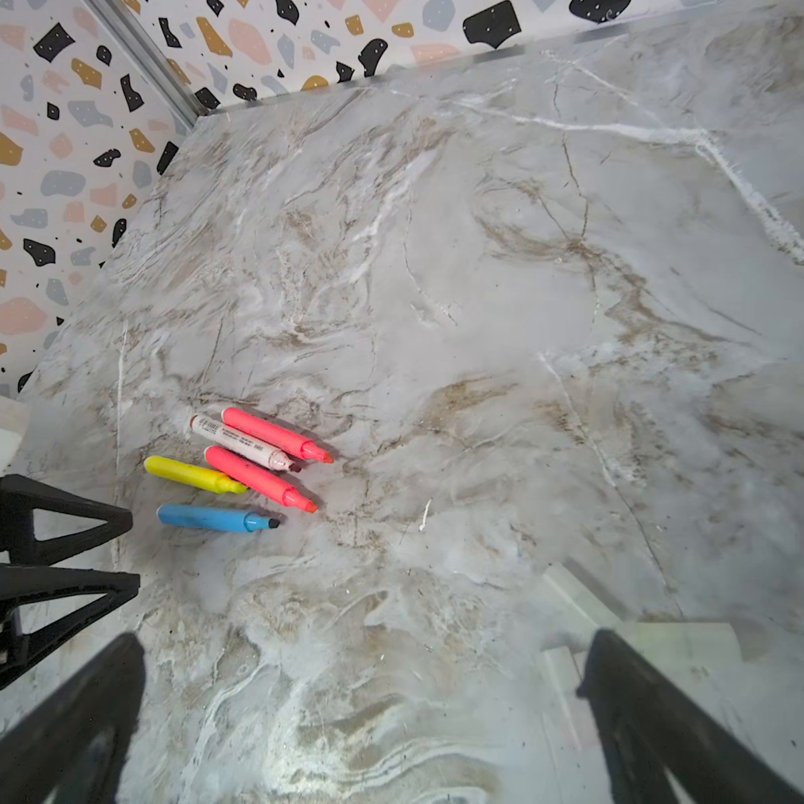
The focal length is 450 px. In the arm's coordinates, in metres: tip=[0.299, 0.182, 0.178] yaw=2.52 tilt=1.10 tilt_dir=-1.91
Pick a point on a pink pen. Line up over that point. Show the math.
Pink pen: pixel (279, 437)
Where the gripper would land: (521, 678)
Error right in the image ≈ -0.146 m
Error up in the image ≈ 0.149 m
Image right, in the arm's axes = (cos(yaw), sin(yaw)) = (cos(2.52), sin(2.52)) = (-0.813, 0.582)
Image up, in the arm's axes = (-sin(yaw), cos(yaw)) = (-0.582, -0.813)
Move = error right * image right + error up * image up = -0.146 * (-0.813, 0.582) + 0.149 * (-0.582, -0.813) = (0.032, -0.206) m
Goal = tip + move = (0.299, 0.182) + (0.032, -0.206) = (0.331, -0.024) m
Distance to move = sqrt(0.032^2 + (-0.206)^2) = 0.208 m
Lined up before moving (within 0.02 m)? 0.208 >= 0.02, so no
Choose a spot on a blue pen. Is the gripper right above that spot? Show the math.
Blue pen: pixel (177, 514)
Where the gripper would land: (521, 678)
Error right in the image ≈ -0.239 m
Error up in the image ≈ 0.108 m
Image right, in the arm's axes = (cos(yaw), sin(yaw)) = (cos(2.52), sin(2.52)) = (-0.813, 0.582)
Image up, in the arm's axes = (-sin(yaw), cos(yaw)) = (-0.582, -0.813)
Move = error right * image right + error up * image up = -0.239 * (-0.813, 0.582) + 0.108 * (-0.582, -0.813) = (0.131, -0.227) m
Goal = tip + move = (0.299, 0.182) + (0.131, -0.227) = (0.430, -0.045) m
Distance to move = sqrt(0.131^2 + (-0.227)^2) = 0.262 m
Lined up (within 0.02 m)? 0.262 >= 0.02, so no
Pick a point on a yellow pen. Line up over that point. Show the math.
Yellow pen: pixel (163, 467)
Where the gripper would land: (521, 678)
Error right in the image ≈ -0.269 m
Error up in the image ≈ 0.153 m
Image right, in the arm's axes = (cos(yaw), sin(yaw)) = (cos(2.52), sin(2.52)) = (-0.813, 0.582)
Image up, in the arm's axes = (-sin(yaw), cos(yaw)) = (-0.582, -0.813)
Move = error right * image right + error up * image up = -0.269 * (-0.813, 0.582) + 0.153 * (-0.582, -0.813) = (0.130, -0.281) m
Goal = tip + move = (0.299, 0.182) + (0.130, -0.281) = (0.429, -0.099) m
Distance to move = sqrt(0.130^2 + (-0.281)^2) = 0.310 m
Lined up before moving (within 0.02 m)? 0.310 >= 0.02, so no
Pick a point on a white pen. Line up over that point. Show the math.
White pen: pixel (217, 431)
Where the gripper would land: (521, 678)
Error right in the image ≈ -0.209 m
Error up in the image ≈ 0.168 m
Image right, in the arm's axes = (cos(yaw), sin(yaw)) = (cos(2.52), sin(2.52)) = (-0.813, 0.582)
Image up, in the arm's axes = (-sin(yaw), cos(yaw)) = (-0.582, -0.813)
Move = error right * image right + error up * image up = -0.209 * (-0.813, 0.582) + 0.168 * (-0.582, -0.813) = (0.072, -0.258) m
Goal = tip + move = (0.299, 0.182) + (0.072, -0.258) = (0.371, -0.076) m
Distance to move = sqrt(0.072^2 + (-0.258)^2) = 0.268 m
Lined up before moving (within 0.02 m)? 0.268 >= 0.02, so no
